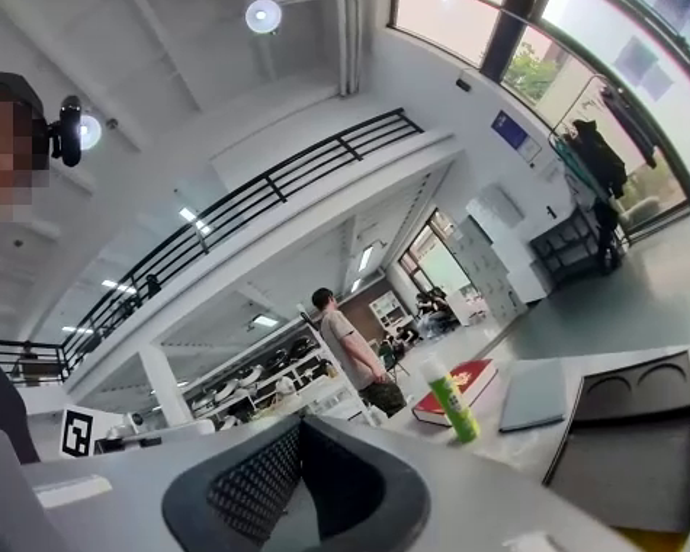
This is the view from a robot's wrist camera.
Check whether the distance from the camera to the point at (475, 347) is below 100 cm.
no
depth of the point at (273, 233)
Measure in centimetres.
Approximately 248.9 cm.
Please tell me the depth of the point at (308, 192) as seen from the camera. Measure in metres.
Somewhere near 2.581 m.
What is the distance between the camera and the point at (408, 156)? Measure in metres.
Roughly 2.930 m from the viewpoint.
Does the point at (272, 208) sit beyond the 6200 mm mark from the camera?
no
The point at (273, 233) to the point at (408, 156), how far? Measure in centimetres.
approx 212.4 cm
